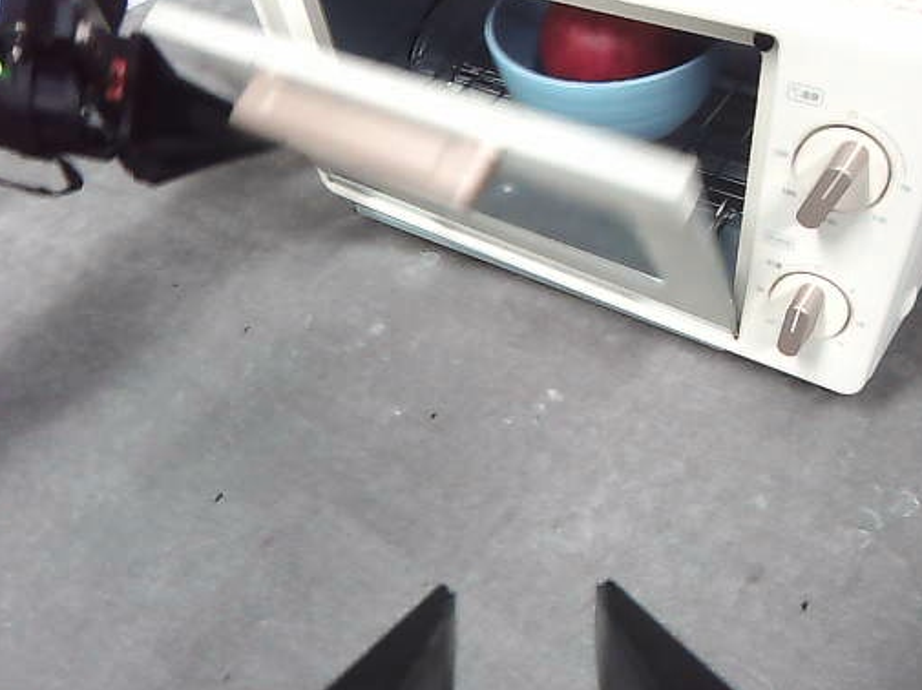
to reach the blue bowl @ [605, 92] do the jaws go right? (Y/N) Y
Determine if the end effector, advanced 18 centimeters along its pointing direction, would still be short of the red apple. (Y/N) Y
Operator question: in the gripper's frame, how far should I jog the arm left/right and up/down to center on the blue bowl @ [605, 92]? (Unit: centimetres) 3.7 centimeters right / 7.3 centimeters up
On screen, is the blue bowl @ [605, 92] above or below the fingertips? above
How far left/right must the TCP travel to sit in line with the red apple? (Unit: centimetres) 3.9 centimeters right
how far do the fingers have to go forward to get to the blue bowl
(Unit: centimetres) 29.6 centimeters
